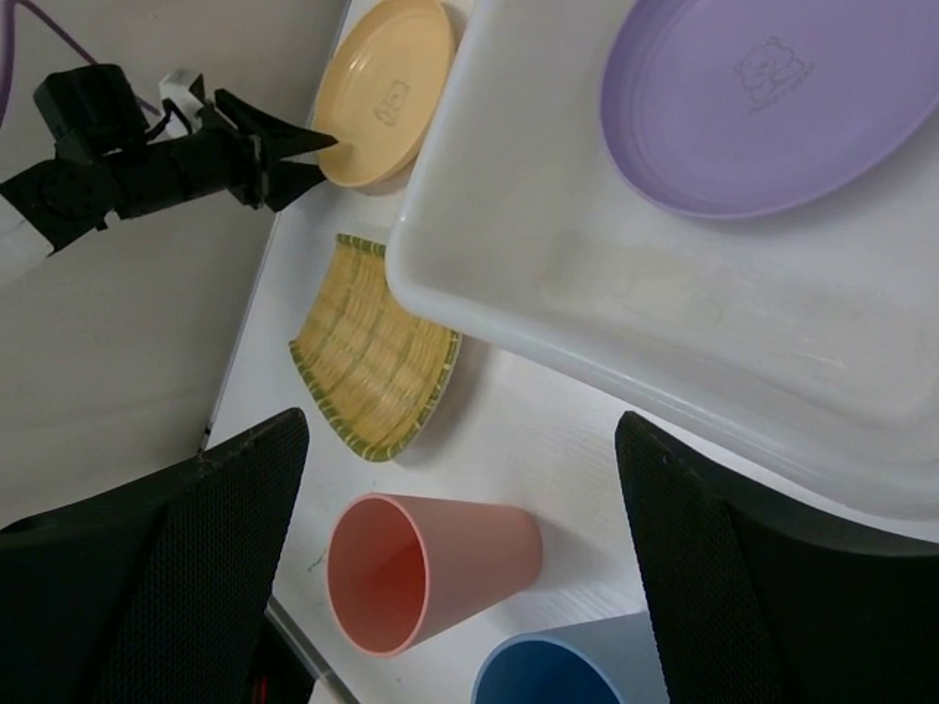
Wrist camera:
> To list the blue cup at (x=602, y=660) ahead of the red cup at (x=413, y=594) when naming things across the image from one edge to the other, which edge, left or right, do you begin at? Return JSON.
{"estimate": "right"}
> If the blue cup at (x=602, y=660) got shoved toward the red cup at (x=413, y=594), would it move to the right from the camera's view? Return JSON.
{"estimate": "no"}
> The round lilac plate at (x=744, y=109) lands on which side, right or left, if the image is flipped side-to-side? Return JSON.
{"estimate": "left"}
> Imagine arms parked at each side of the frame. Which arm, right or left, would need to stretch more to reach the round lilac plate at (x=744, y=109)? Return JSON.
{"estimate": "left"}
